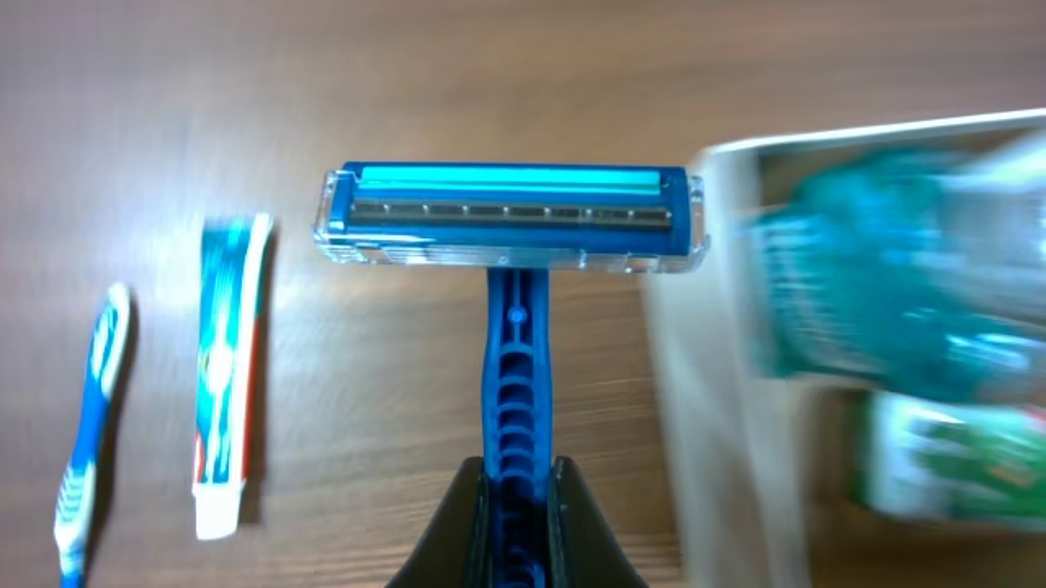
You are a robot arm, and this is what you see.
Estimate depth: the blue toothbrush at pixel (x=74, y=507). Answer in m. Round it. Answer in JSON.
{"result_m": 0.24}

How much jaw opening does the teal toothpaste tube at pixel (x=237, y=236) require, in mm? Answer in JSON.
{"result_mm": 24}

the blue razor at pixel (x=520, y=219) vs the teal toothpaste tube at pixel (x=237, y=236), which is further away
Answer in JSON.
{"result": "teal toothpaste tube"}

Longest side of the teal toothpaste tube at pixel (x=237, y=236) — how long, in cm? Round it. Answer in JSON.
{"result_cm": 15}

